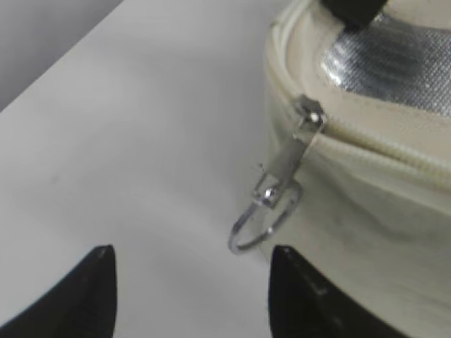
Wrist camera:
Question: where's the bag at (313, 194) from the tool tip, lateral vertical and depth
Answer: Right by 4.7cm, up by 0.7cm, forward by 4.5cm

